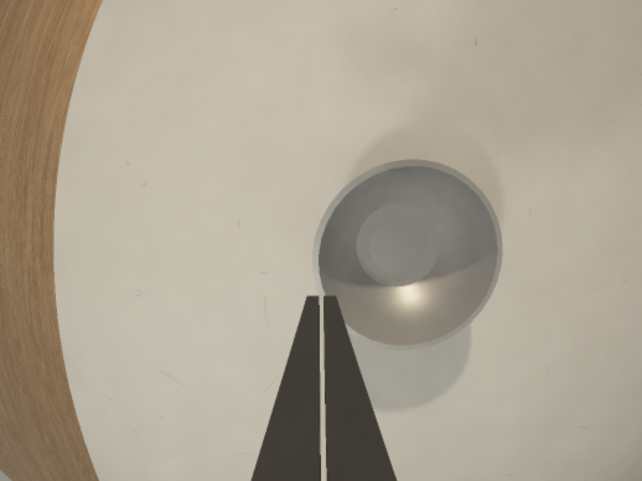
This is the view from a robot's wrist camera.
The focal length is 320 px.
- depth of the bowl at [408, 254]: 178mm
- nearest pick (pixel [24, 36], pixel [179, 316]): pixel [179, 316]
- pixel [399, 200] depth from viewpoint: 171mm
- nearer to lens (pixel [523, 79] / pixel [9, 71]): pixel [523, 79]
- depth at pixel [11, 207]: 1049mm
- pixel [30, 60] observed depth: 903mm
